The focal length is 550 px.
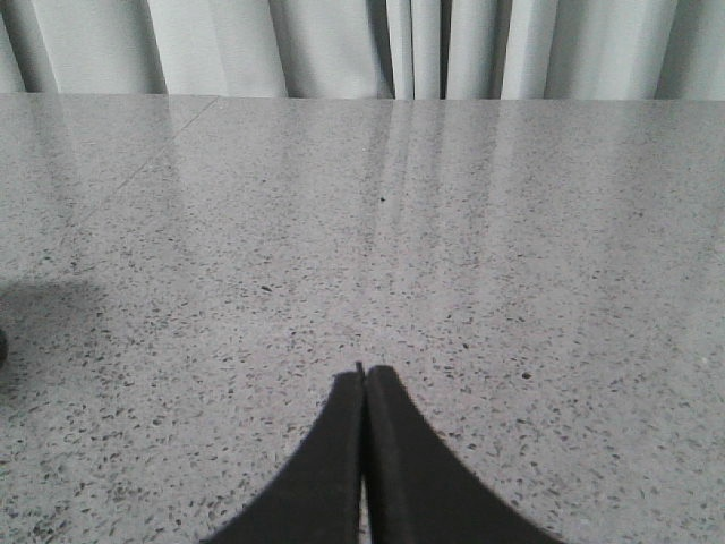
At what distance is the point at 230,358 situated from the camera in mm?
229

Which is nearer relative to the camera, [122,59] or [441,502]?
[441,502]

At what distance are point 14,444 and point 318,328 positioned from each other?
0.12 m

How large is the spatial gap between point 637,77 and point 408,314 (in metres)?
0.49

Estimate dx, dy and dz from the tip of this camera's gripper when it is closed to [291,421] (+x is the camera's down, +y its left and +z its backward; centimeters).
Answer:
(2.6, 2.8, -8.2)

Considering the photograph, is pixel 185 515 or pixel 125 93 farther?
pixel 125 93

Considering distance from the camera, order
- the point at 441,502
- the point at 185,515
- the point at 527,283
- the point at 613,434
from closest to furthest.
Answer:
the point at 441,502 → the point at 185,515 → the point at 613,434 → the point at 527,283

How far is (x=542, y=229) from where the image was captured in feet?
1.07

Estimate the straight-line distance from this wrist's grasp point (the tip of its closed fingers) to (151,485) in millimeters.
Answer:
99

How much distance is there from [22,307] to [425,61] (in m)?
0.45

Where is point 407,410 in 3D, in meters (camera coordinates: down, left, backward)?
(0.025, -0.007, -0.093)

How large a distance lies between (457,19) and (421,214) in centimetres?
31.3

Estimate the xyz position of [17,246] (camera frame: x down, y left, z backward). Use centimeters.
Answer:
(-0.8, 19.4, -31.1)

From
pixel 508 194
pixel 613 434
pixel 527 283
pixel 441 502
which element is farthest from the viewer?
pixel 508 194

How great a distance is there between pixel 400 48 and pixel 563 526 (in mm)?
507

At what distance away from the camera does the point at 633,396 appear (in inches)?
8.29

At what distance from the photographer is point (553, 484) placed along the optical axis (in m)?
0.18

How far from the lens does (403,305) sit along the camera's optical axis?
0.26 metres

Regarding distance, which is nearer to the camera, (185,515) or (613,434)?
(185,515)

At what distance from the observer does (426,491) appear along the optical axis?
0.233 ft

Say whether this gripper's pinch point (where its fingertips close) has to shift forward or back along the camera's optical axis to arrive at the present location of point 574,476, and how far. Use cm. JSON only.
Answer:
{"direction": "forward", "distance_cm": 6.2}

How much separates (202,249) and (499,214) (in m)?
0.18

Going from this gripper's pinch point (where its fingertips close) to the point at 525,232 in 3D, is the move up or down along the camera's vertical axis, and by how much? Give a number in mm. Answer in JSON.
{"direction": "up", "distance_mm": 48}

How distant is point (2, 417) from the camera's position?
0.660ft

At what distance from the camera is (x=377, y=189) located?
1.246ft

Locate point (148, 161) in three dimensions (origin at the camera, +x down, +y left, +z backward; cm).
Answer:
(-7.6, 16.7, -42.7)

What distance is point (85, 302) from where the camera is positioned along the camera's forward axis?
0.868 feet
